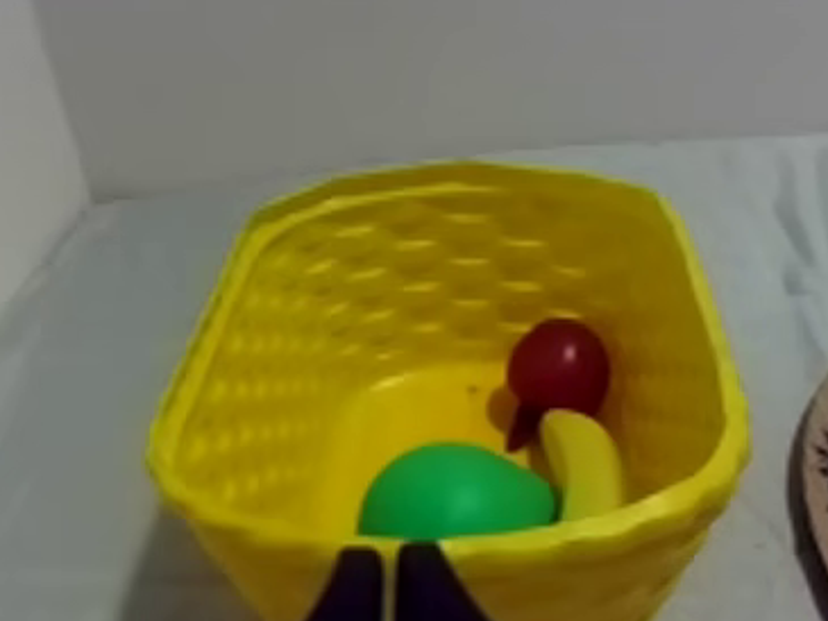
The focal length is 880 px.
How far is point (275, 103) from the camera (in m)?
0.664
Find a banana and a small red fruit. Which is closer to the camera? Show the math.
Banana: pixel (588, 465), depth ≈ 33.7 cm
Small red fruit: pixel (556, 363), depth ≈ 39.0 cm
Compare the depths: 33.7 < 39.0
Answer: banana
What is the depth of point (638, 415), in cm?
35.8
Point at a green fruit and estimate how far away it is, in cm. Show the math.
Pixel: (450, 495)
Edges: (364, 500), (542, 479)
Size in the image = √((542 − 364)² + (500 − 479)²) = 179 px
True size ≈ 6.8 cm
Distance from the camera = focal length × true size / size in the image = 880 × 6.8 / 179 = 33.4 cm
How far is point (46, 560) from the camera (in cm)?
40.3
